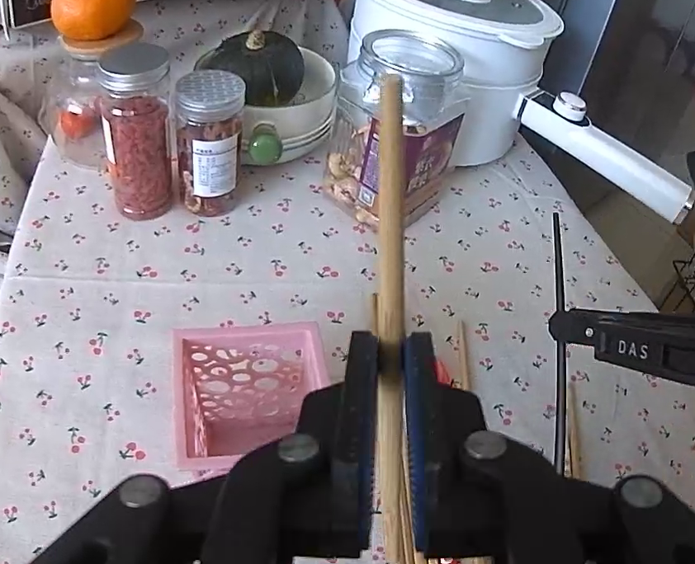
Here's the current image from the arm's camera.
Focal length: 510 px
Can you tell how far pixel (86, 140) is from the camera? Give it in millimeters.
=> roughly 445 mm
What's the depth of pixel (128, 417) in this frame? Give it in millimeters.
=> roughly 310 mm
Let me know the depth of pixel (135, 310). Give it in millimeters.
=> roughly 365 mm
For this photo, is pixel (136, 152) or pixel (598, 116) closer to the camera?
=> pixel (136, 152)
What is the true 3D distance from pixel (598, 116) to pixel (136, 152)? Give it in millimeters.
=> roughly 664 mm
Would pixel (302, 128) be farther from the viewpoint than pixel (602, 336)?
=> yes
